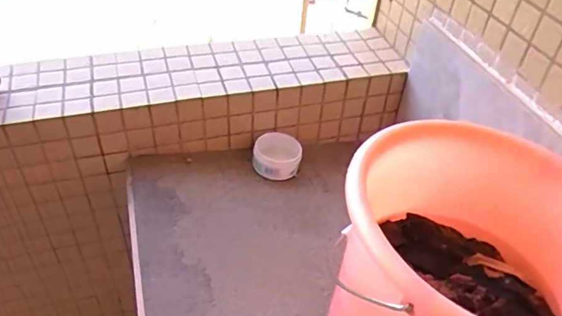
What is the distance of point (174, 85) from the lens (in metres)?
0.946

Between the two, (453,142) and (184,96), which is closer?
(453,142)

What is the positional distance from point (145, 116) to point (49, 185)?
0.252 meters

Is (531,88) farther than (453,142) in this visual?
Yes

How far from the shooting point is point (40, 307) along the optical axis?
119.7 cm

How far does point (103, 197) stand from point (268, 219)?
14.85 inches

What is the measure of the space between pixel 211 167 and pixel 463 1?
0.575 metres

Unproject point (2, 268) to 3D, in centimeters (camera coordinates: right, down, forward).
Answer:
(-62.3, 24.8, 107.8)

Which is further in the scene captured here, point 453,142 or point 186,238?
point 186,238

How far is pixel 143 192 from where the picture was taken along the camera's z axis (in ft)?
2.903

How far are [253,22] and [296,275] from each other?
108.0 centimetres

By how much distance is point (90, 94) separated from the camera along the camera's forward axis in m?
0.939

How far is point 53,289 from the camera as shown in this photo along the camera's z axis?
3.843ft

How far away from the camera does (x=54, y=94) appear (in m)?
0.941

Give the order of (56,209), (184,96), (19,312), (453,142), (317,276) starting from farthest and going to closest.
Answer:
(19,312) → (56,209) → (184,96) → (317,276) → (453,142)

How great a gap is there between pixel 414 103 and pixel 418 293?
643mm

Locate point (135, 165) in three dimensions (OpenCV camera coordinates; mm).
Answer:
(-298, 16, 985)

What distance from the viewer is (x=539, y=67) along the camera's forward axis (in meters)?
0.724

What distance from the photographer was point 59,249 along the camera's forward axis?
1.092m

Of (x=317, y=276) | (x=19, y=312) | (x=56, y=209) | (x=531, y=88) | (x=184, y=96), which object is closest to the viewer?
(x=531, y=88)

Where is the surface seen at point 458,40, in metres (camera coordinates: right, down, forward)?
(0.324, -0.215, 0.885)

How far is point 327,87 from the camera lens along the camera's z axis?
0.998 m

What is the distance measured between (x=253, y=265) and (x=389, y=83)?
0.492 meters
